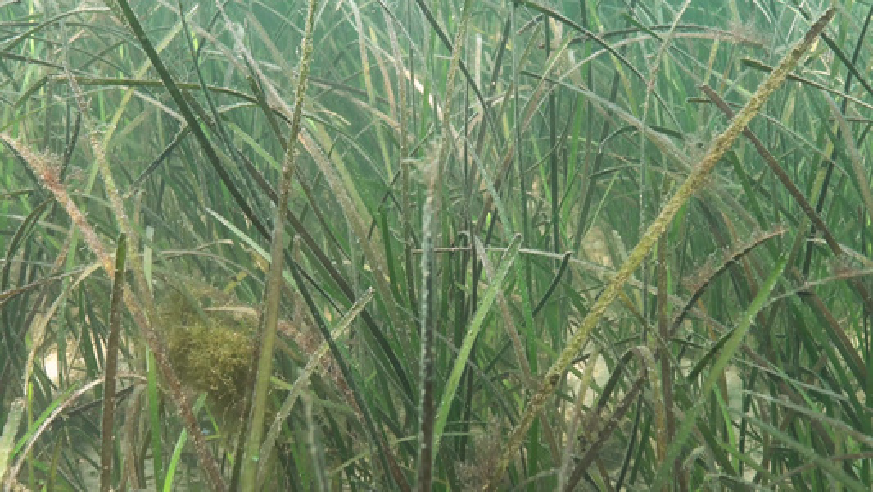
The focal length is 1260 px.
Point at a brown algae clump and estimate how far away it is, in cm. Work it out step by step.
Pixel: (210, 353)
Endpoints: (177, 297), (241, 410)
Span in pixels = √((241 − 177)² + (410 − 297)²) = 130 px
Actual span ≈ 10.0 cm
Distance = focal length × actual span / span in pixels = 1260 × 10.0 / 130 = 96.9 cm
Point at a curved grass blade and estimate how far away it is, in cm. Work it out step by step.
Pixel: (472, 338)
Endpoints: (434, 455), (516, 235)
Span in pixels = √((516 − 434)² + (455 − 235)²) = 235 px
Actual span ≈ 13.5 cm
Distance = focal length × actual span / span in pixels = 1260 × 13.5 / 235 = 72.4 cm
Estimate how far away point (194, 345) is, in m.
0.982
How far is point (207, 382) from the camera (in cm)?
95.7
